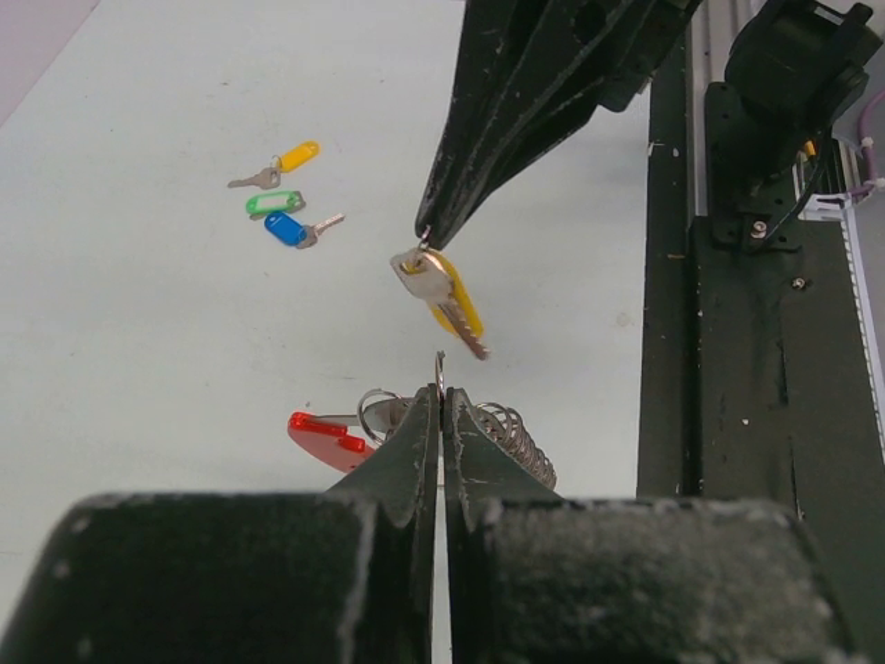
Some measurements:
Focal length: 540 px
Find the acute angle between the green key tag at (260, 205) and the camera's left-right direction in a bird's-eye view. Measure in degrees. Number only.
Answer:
5
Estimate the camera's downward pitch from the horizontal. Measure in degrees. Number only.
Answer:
61
